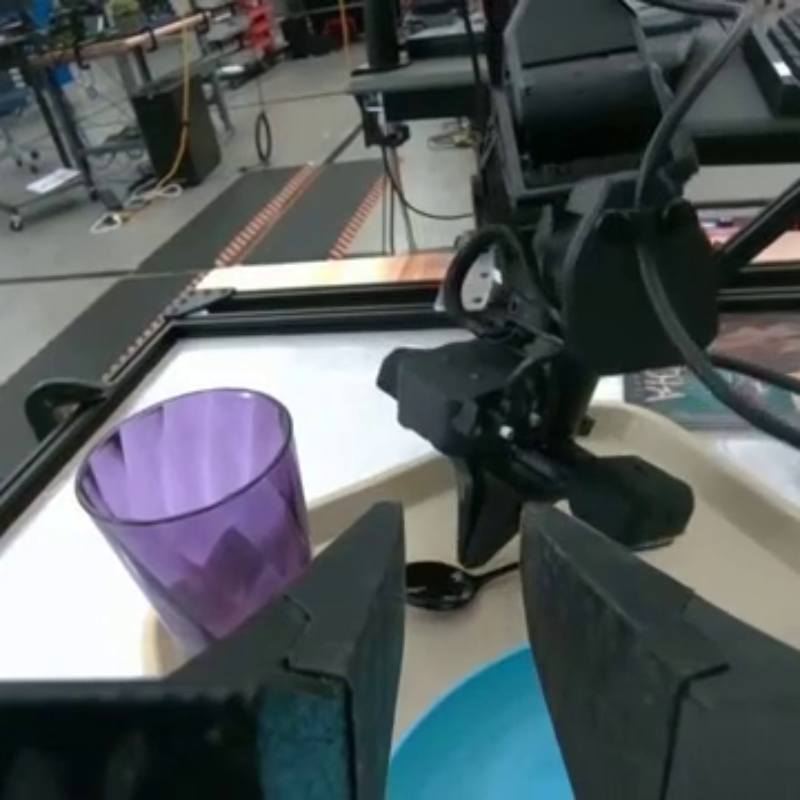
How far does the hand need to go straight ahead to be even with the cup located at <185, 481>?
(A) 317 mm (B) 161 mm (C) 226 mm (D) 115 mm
C
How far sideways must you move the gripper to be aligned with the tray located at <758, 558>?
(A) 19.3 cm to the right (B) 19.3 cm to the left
A
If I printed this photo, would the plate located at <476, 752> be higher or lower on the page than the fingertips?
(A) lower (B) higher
A
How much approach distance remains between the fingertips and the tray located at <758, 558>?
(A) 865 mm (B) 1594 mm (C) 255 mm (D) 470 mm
C
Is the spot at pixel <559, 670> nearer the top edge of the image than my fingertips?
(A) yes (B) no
B
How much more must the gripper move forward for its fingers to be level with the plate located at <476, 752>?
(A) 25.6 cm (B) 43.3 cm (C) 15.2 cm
C
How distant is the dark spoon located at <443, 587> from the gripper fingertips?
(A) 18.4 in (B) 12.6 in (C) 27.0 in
B
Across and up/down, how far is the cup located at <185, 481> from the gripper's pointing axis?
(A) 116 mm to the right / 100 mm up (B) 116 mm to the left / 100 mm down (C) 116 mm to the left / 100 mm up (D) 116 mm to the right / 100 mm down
B
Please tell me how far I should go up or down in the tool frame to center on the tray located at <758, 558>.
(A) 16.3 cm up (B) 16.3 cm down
B
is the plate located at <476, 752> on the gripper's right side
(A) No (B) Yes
B
